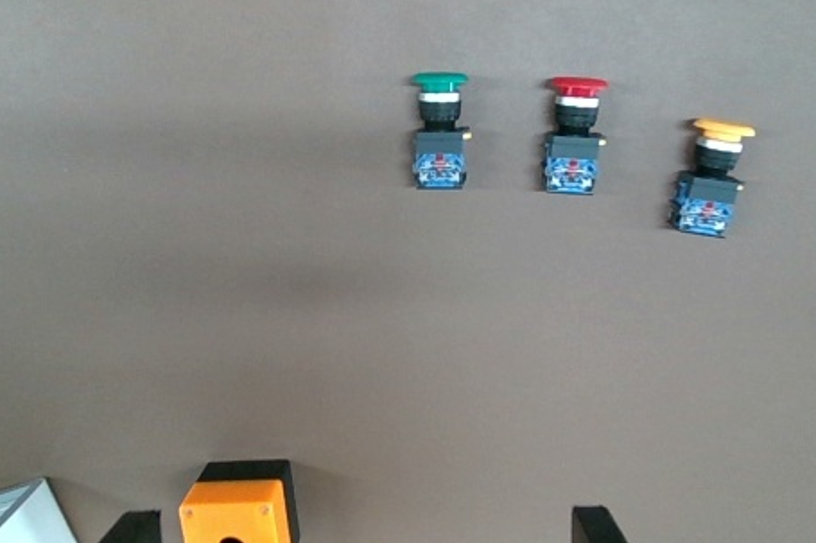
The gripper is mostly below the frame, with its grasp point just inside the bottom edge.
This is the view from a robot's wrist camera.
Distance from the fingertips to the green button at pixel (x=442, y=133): 34.2 cm.
